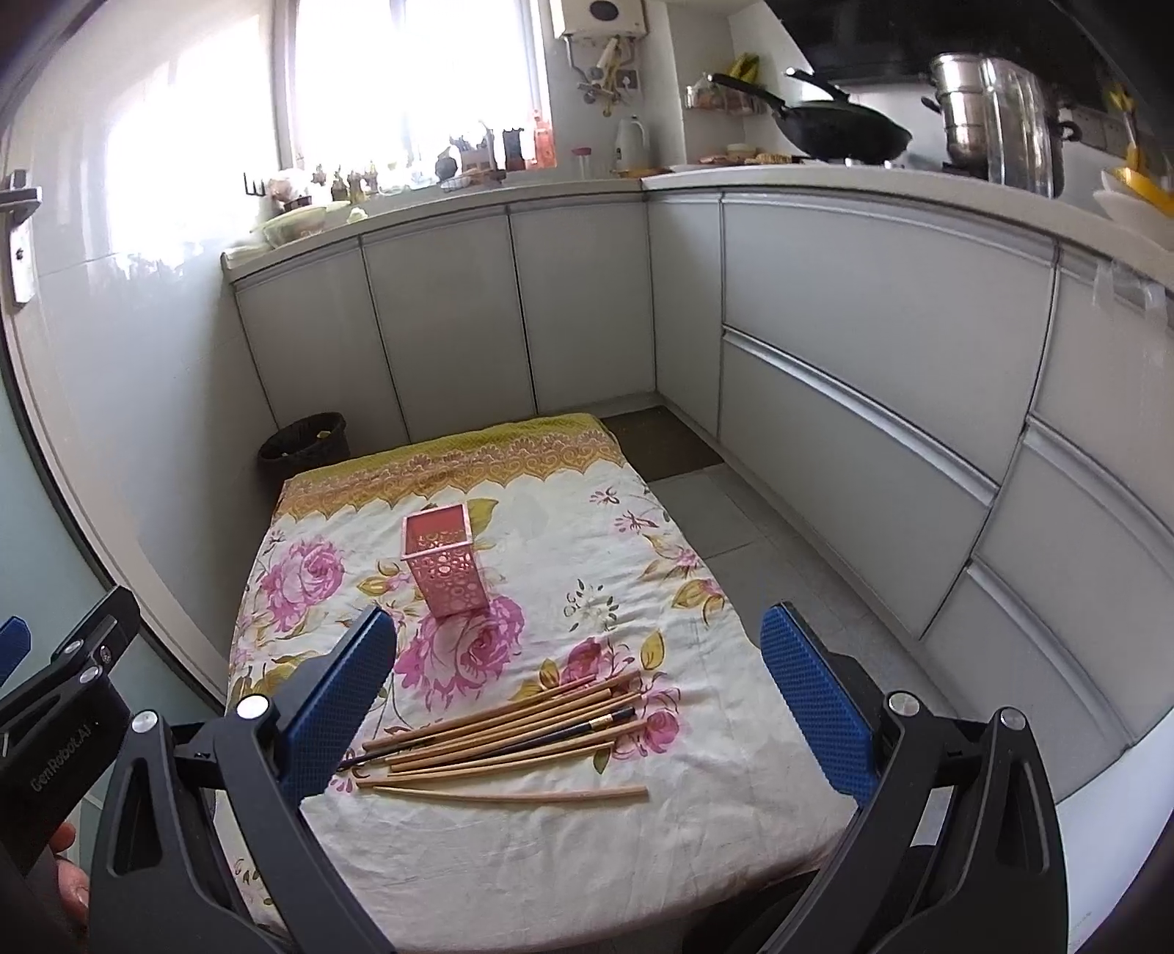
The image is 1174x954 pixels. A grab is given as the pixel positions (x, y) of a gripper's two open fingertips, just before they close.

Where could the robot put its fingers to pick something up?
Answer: [[406, 578], [483, 547]]

